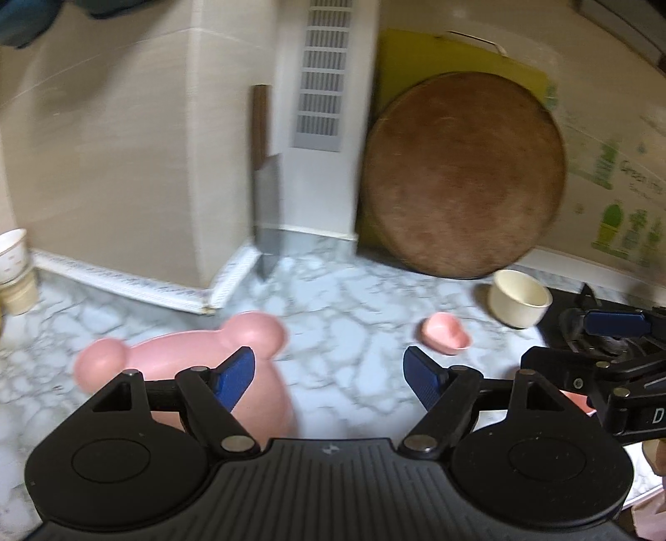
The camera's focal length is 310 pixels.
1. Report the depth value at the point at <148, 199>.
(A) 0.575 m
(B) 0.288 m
(B) 0.288 m
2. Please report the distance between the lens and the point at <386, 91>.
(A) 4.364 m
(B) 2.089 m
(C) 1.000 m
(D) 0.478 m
(D) 0.478 m
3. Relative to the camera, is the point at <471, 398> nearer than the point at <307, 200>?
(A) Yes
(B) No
(A) Yes
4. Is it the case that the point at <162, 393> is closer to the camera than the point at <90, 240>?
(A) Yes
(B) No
(A) Yes
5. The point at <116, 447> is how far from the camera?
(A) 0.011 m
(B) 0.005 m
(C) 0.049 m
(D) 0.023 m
(C) 0.049 m
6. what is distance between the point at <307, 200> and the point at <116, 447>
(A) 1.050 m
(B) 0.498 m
(B) 0.498 m
